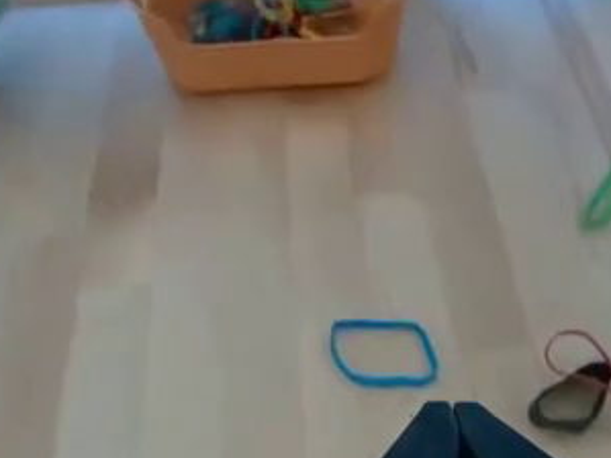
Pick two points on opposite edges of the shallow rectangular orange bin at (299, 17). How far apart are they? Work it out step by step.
True span: about 18.4 cm
Edges: (139, 17), (401, 17)
Span in the image = 401 - 139 = 262 px
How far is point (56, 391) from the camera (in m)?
0.39
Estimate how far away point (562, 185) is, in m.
0.47
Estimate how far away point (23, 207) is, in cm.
46.1
